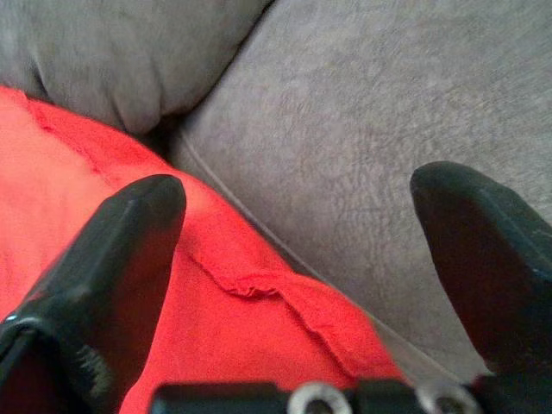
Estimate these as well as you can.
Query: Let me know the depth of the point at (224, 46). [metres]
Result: 0.218m
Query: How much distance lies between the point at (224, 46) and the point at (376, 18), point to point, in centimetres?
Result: 9.2cm
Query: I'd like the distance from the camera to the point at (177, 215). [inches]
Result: 3.6in
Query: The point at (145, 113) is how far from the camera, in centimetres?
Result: 20.7cm
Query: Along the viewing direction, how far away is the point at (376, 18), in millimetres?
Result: 196mm
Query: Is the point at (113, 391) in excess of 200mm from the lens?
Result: no
